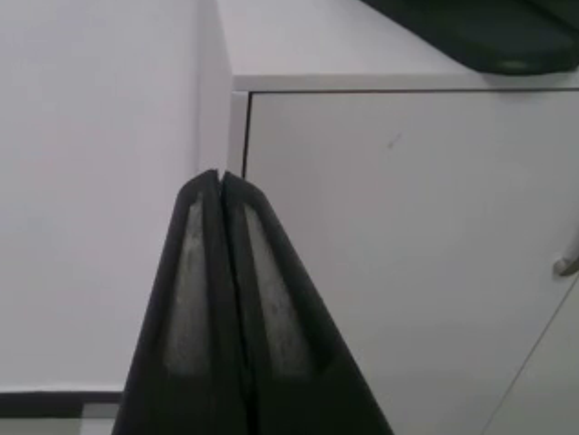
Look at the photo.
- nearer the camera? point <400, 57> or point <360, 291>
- Of point <400, 57> and point <360, 291>, the shallower in depth is point <400, 57>.
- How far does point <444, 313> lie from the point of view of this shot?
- The estimated depth of point <444, 313> from the camera is 42.2 centimetres.
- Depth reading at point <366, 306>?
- The z-distance from the camera to point <366, 306> is 40.0 centimetres.
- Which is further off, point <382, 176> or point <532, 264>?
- Of point <382, 176> and point <532, 264>, the one with the larger depth is point <532, 264>.
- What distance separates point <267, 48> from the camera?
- Measured from the camera, point <267, 48> is 29.9 centimetres away.
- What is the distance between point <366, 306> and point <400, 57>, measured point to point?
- Taking depth into account, point <366, 306> and point <400, 57> are 16.4 centimetres apart.
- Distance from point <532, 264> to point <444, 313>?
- The actual distance between point <444, 313> and point <532, 264> is close to 6.1 centimetres.
